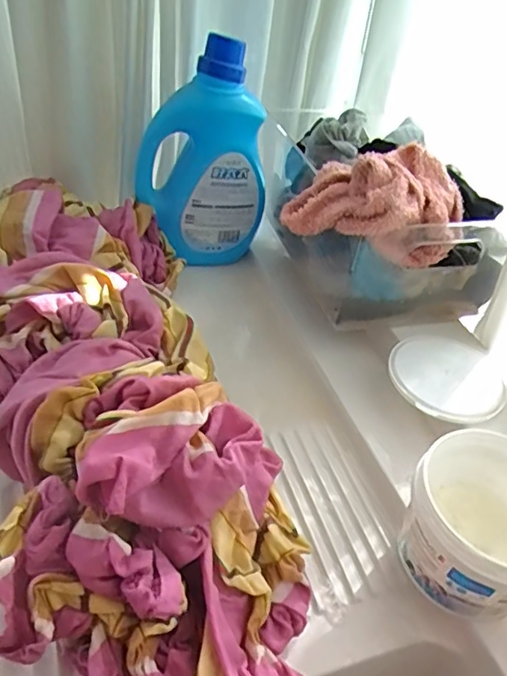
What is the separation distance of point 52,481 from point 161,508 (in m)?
0.09

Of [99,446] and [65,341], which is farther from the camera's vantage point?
[65,341]

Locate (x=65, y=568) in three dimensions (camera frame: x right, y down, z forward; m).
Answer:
(-0.124, 0.152, 0.372)

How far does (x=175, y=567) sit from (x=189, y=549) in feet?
0.05

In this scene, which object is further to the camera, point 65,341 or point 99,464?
point 65,341

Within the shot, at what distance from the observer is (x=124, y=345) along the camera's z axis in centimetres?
51.9

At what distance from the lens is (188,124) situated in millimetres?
704

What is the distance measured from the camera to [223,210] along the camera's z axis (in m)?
0.75

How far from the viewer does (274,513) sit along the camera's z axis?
0.44 m

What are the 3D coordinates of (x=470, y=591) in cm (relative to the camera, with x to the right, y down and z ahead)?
(16.0, 18.6, 41.2)

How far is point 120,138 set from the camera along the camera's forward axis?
2.618 ft

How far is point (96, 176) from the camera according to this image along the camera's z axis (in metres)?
0.91

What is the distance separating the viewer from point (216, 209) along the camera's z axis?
2.461 feet

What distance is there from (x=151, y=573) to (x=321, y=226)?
1.143 feet

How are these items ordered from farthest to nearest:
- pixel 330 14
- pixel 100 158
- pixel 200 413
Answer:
pixel 100 158, pixel 330 14, pixel 200 413

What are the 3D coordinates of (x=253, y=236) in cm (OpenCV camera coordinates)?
(0.0, -14.5, 80.2)

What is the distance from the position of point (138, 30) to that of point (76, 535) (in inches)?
24.95

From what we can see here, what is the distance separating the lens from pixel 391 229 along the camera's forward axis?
0.53 m

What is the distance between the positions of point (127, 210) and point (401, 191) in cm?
34.8

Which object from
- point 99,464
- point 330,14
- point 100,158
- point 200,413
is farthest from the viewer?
point 100,158

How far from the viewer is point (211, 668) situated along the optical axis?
0.36m

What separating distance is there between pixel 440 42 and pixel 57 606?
82.6 centimetres

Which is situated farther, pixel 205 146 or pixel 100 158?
pixel 100 158
